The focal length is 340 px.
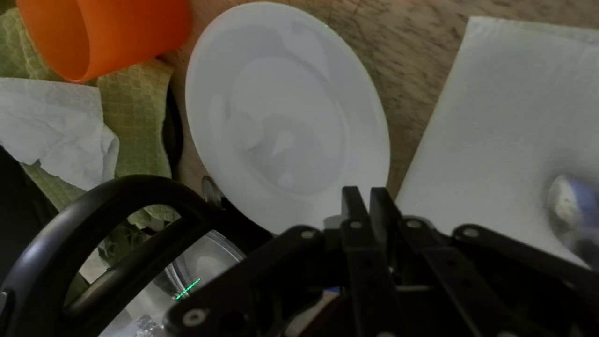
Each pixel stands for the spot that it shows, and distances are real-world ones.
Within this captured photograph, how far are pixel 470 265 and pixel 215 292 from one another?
7.1cm

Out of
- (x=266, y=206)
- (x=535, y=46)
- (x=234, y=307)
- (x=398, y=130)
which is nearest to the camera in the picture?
(x=234, y=307)

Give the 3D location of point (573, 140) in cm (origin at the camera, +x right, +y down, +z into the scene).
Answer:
(12.5, -1.4, 15.8)

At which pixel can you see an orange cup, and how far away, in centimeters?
(126, 37), 21.0 centimeters

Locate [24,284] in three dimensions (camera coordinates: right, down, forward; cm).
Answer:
(-15.7, 6.4, 19.5)

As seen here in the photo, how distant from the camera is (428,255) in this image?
0.332 feet

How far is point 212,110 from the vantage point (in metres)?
0.270

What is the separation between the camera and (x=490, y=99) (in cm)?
17.0

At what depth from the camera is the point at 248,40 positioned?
223 millimetres

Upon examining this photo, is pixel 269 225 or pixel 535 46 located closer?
pixel 535 46

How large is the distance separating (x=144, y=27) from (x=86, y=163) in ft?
0.521

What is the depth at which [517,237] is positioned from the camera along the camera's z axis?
0.192 meters

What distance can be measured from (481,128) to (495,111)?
0.036 feet

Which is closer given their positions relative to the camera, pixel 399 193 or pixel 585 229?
pixel 585 229

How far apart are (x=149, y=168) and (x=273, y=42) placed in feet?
0.646

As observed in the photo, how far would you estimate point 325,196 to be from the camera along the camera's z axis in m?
0.247

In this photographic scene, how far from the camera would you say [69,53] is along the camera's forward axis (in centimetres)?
23.3

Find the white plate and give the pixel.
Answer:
(281,121)

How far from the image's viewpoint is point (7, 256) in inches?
16.03
